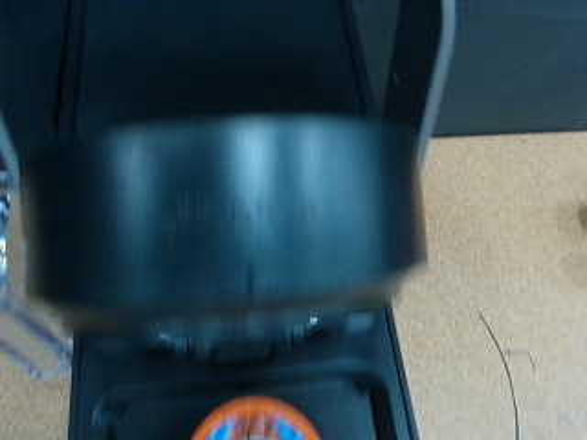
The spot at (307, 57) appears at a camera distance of 9.1 in.
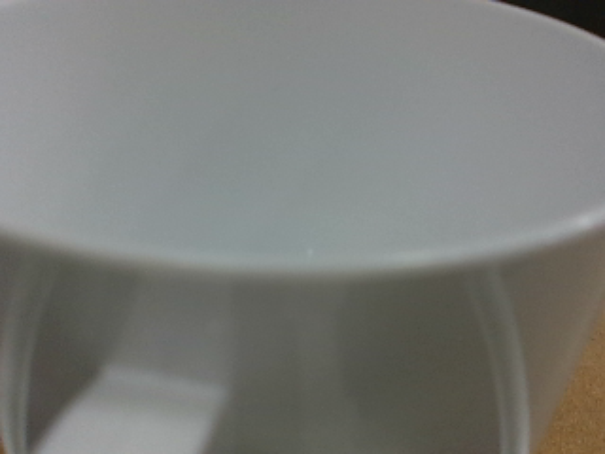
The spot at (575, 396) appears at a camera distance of 18.2 in.
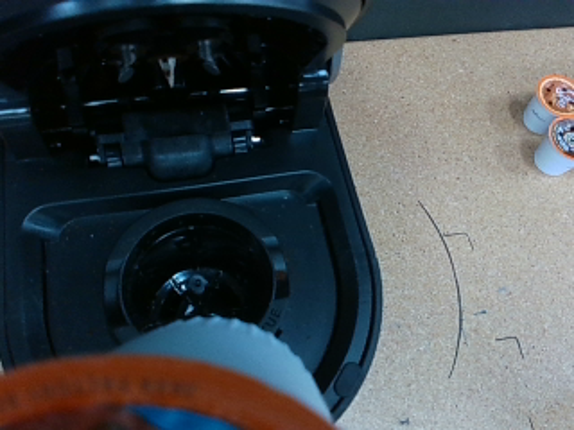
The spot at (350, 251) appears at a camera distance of 7.4 in.
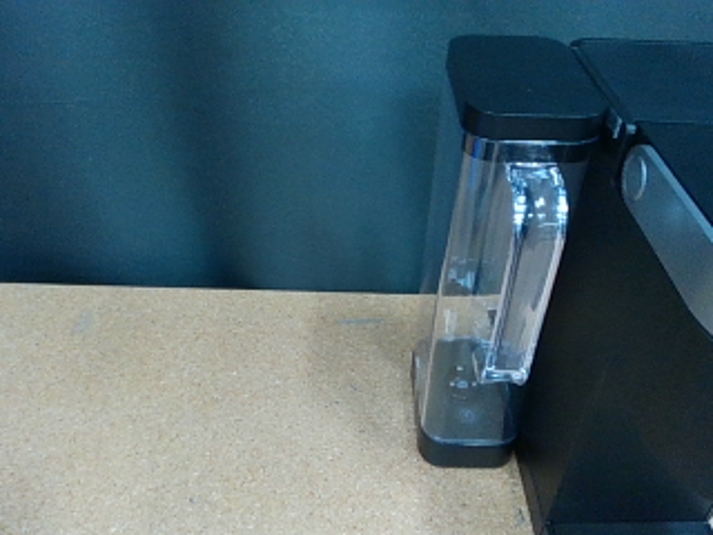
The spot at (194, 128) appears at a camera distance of 24.0 in.
